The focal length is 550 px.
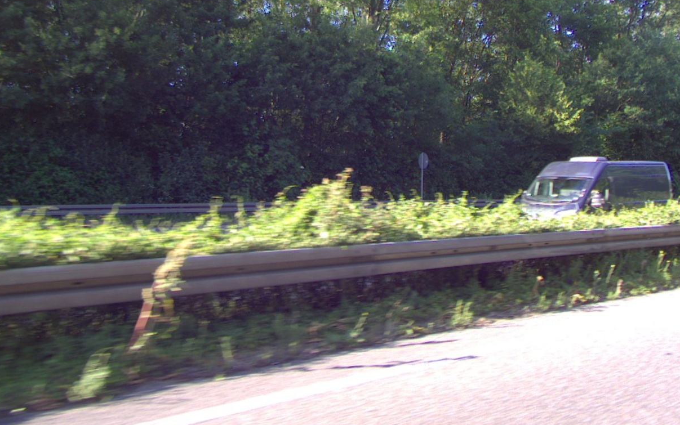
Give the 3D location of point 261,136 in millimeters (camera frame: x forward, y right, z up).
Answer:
(24122, -3464, 3212)

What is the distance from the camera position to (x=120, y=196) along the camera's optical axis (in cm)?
2044

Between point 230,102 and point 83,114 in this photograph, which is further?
point 230,102

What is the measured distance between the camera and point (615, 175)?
54.1 ft

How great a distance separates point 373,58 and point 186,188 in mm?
10716

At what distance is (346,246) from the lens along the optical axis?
214 inches

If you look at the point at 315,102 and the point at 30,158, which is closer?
the point at 30,158

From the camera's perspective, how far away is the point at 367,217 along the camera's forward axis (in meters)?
5.60

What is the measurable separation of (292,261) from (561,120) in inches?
1265

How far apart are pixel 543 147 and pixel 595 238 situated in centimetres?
2893

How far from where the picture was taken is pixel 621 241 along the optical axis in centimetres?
839

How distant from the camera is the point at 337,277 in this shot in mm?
5732

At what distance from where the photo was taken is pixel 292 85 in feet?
76.6

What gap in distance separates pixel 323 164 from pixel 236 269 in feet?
71.1

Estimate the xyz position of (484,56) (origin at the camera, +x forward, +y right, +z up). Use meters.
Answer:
(53.09, 13.62, 14.32)

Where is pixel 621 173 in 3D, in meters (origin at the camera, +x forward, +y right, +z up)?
(16.52, 8.02, 1.10)

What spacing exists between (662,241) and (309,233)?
6.82 m

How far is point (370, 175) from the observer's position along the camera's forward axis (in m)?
27.6

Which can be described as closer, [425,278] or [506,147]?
[425,278]

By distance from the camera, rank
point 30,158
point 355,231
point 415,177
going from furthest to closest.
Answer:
point 415,177
point 30,158
point 355,231

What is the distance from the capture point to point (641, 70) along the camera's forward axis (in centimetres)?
3962

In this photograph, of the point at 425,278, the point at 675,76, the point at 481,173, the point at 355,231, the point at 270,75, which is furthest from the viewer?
the point at 675,76

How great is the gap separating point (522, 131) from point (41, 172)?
2636 centimetres
